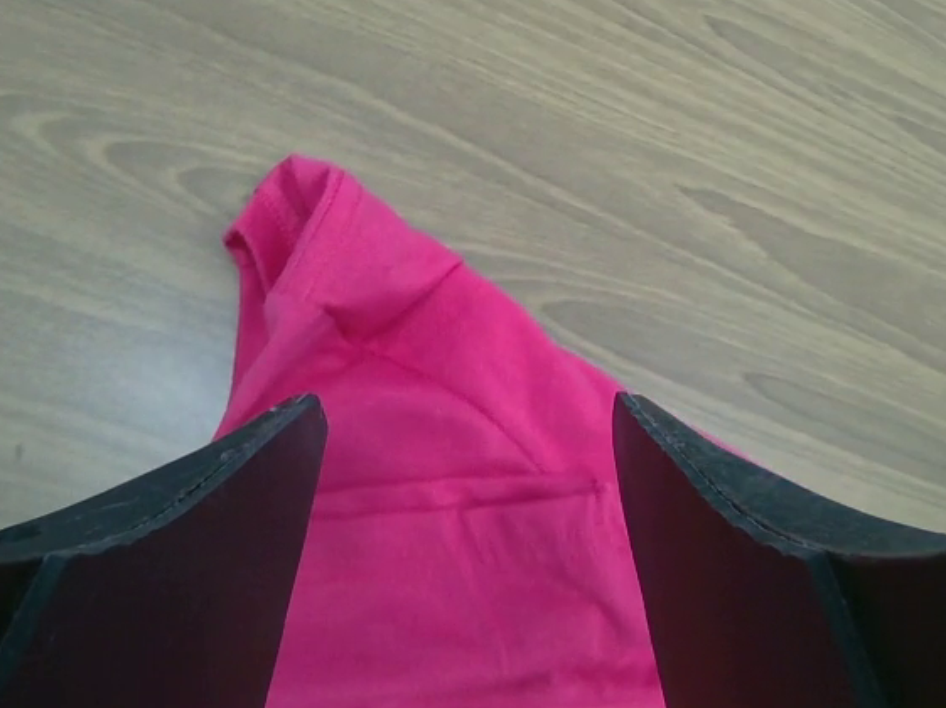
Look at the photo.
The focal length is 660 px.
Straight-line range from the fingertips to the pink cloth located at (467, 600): 98 millimetres.
